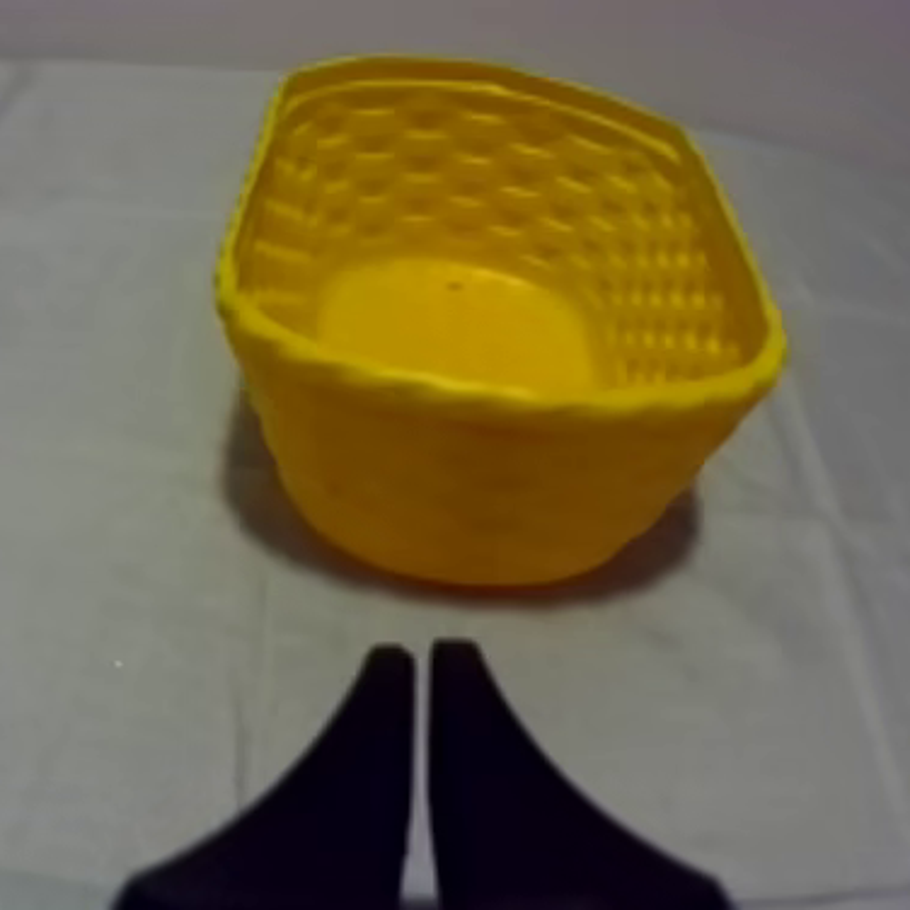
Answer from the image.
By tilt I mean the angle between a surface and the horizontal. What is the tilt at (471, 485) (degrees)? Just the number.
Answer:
82
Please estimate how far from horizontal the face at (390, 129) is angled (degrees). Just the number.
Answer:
86
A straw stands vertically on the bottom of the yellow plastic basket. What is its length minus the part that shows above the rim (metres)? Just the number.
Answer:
0.100
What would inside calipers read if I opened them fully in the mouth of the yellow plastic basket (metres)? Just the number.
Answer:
0.213
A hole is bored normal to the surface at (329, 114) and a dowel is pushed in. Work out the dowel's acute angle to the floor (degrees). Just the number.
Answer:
4
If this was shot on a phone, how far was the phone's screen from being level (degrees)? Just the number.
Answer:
44
